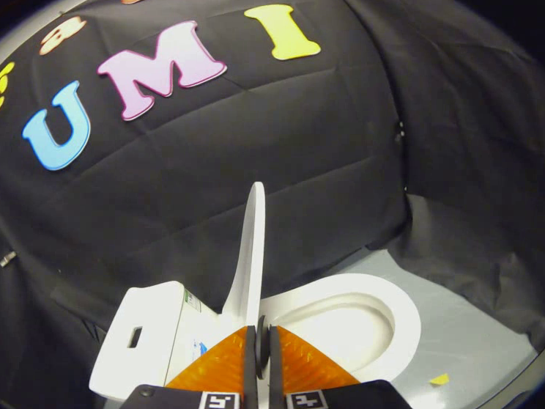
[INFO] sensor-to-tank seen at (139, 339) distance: 14 inches
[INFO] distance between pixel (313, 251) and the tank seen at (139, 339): 28 inches
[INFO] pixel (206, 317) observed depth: 20 inches
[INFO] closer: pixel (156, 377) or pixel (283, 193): pixel (156, 377)
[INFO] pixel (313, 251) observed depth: 36 inches
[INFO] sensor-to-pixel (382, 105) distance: 28 inches
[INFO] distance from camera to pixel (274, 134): 28 inches
